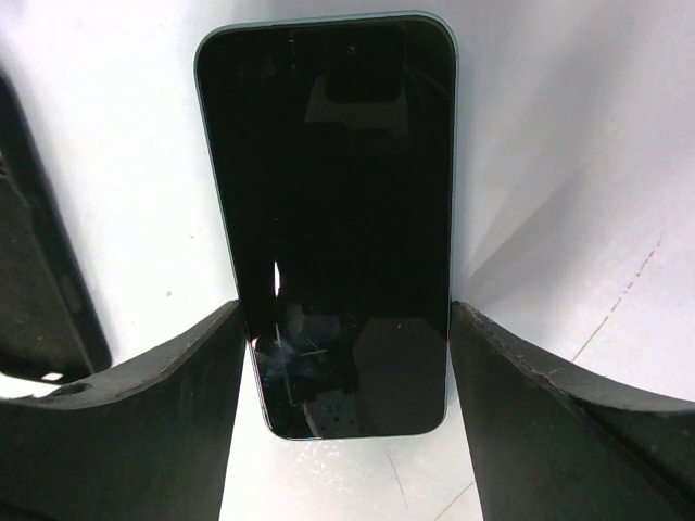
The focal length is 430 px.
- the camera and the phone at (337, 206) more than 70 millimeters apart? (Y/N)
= Y
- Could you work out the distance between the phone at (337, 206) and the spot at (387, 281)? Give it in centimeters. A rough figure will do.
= 3
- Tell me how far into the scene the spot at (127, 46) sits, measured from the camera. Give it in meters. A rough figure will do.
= 0.16
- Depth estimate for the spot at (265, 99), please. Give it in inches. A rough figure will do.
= 5
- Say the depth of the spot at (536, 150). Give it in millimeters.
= 133
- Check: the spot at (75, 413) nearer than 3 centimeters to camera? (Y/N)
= N
